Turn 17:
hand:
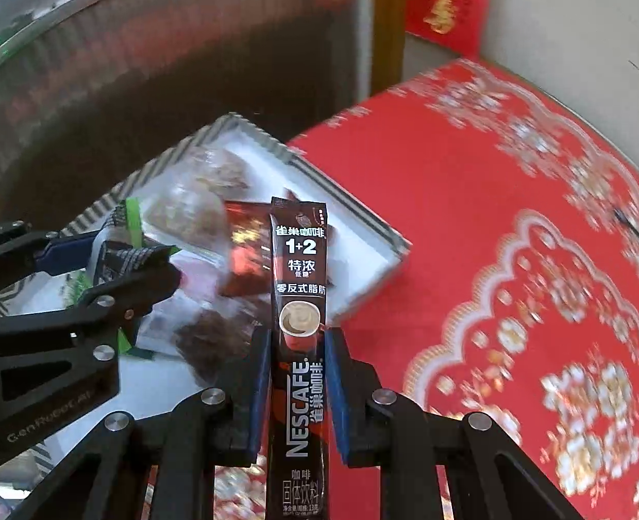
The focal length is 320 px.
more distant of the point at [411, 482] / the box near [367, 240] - the box near [367, 240]
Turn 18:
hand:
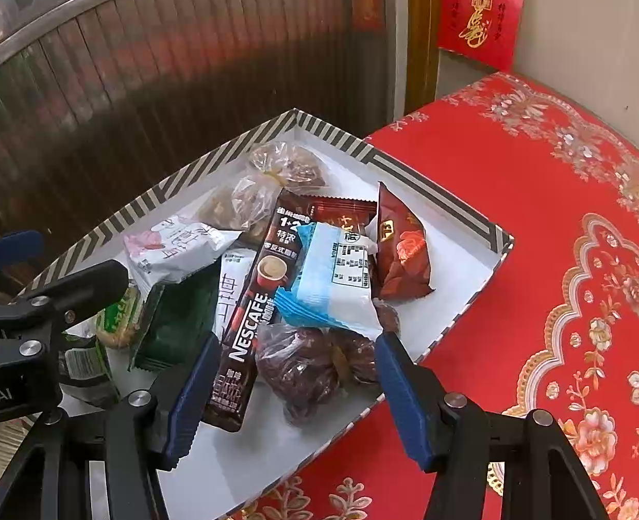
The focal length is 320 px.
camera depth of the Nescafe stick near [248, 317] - 16.3 cm
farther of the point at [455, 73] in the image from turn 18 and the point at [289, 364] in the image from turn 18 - the point at [455, 73] in the image from turn 18
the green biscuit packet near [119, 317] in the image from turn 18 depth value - 17.2 cm
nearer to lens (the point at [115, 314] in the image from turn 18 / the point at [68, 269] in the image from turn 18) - the point at [115, 314] in the image from turn 18
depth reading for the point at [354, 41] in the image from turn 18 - 45.8 cm
